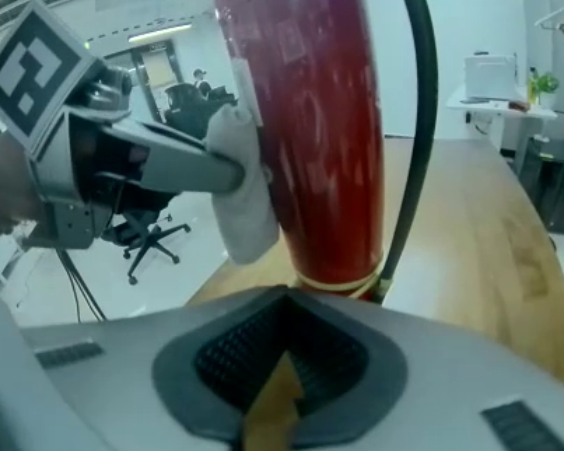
In camera coordinates, the spot at column 452, row 273 has a depth of 275 millimeters.
In camera coordinates, the spot at column 388, row 130 has a depth of 2216 millimeters.
In camera coordinates, the spot at column 259, row 123 has a depth of 146 millimeters.
In camera coordinates, the spot at column 277, row 265 has a depth of 396 millimeters.
In camera coordinates, the spot at column 230, row 223 has a depth of 185 millimeters.
In camera coordinates, the spot at column 102, row 273 has a depth of 1707 millimeters.
From the lens, the spot at column 357, row 112 is about 128 millimeters away.
